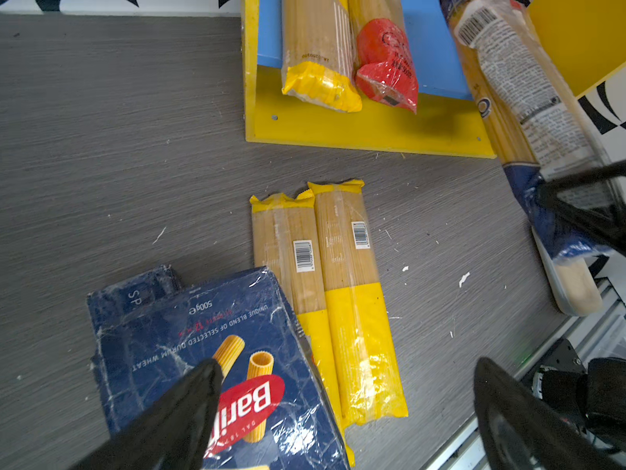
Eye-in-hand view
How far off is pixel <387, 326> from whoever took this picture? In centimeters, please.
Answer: about 34.6 centimeters
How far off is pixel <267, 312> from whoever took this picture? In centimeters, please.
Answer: about 26.7 centimeters
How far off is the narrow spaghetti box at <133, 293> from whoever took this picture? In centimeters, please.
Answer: about 29.1 centimeters
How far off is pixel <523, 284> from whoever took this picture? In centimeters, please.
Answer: about 44.2 centimeters
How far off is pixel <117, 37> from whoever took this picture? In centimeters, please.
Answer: about 40.7 centimeters
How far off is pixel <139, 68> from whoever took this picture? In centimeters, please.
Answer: about 39.9 centimeters
